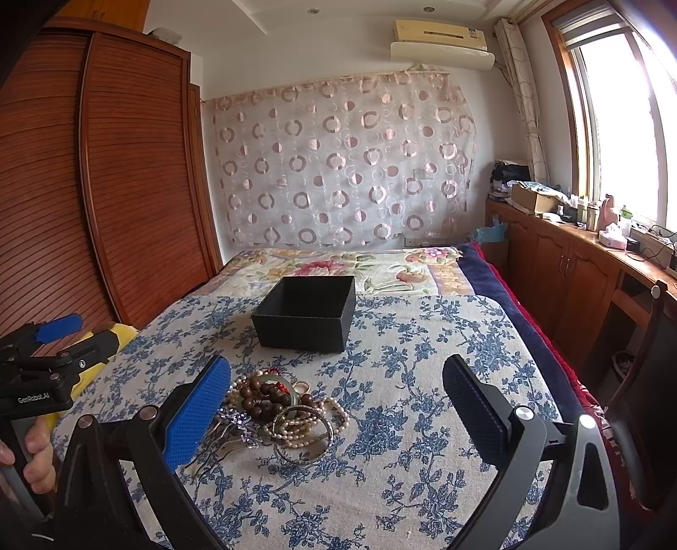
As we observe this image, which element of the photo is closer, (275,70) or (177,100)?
(177,100)

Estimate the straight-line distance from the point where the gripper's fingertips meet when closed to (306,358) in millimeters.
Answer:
228

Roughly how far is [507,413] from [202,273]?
61.09 inches

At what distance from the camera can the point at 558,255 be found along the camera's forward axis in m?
1.056

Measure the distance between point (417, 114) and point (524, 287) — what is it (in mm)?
1553

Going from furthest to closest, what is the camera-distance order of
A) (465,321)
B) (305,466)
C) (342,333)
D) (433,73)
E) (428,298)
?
1. (433,73)
2. (428,298)
3. (465,321)
4. (342,333)
5. (305,466)

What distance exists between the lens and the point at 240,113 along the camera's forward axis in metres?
1.841

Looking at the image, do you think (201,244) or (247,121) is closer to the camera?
(201,244)

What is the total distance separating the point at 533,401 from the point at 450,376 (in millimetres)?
234

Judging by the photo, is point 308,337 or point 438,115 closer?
point 308,337

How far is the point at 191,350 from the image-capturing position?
1.214ft

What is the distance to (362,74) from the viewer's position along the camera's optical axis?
162.7 centimetres

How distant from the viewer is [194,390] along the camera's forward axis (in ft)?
0.252

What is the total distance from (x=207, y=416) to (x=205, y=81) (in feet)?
9.509

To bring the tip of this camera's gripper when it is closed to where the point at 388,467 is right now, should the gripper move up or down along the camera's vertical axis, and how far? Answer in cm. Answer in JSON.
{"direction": "down", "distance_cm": 12.9}

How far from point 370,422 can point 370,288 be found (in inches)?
35.81

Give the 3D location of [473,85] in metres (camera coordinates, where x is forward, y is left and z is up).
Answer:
(1.515, -1.176, 1.720)

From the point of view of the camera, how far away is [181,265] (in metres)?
1.186

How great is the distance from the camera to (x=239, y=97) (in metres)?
1.780

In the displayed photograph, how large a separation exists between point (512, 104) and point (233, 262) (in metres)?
2.659

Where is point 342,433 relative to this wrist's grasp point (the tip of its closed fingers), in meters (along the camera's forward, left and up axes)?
(0.103, -0.004, -0.113)

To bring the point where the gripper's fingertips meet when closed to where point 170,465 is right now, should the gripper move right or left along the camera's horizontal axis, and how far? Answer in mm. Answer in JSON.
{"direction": "left", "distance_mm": 49}

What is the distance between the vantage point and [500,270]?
5.509ft

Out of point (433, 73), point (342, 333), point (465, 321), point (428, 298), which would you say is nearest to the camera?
point (342, 333)

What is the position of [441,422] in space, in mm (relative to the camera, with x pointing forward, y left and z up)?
(226, -107, -141)

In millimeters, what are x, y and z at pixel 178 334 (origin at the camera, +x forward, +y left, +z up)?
(415, 295, -91)

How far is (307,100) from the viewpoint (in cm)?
177.2
